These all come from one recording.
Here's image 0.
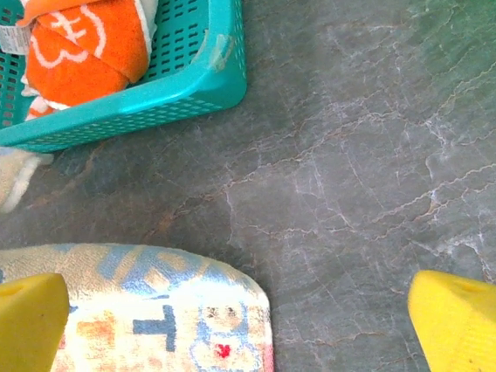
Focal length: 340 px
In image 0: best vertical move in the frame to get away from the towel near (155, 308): up
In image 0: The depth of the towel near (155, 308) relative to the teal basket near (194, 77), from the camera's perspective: farther.
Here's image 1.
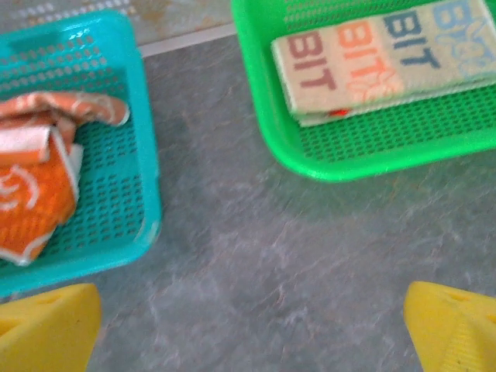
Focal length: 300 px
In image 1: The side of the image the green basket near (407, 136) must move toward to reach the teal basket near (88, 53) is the left.
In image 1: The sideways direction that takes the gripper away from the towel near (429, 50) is left.
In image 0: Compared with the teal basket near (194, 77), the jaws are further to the right in the image.
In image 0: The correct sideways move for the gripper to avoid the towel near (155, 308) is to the right.
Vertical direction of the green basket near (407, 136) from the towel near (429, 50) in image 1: down
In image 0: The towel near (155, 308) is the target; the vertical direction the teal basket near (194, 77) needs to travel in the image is down.
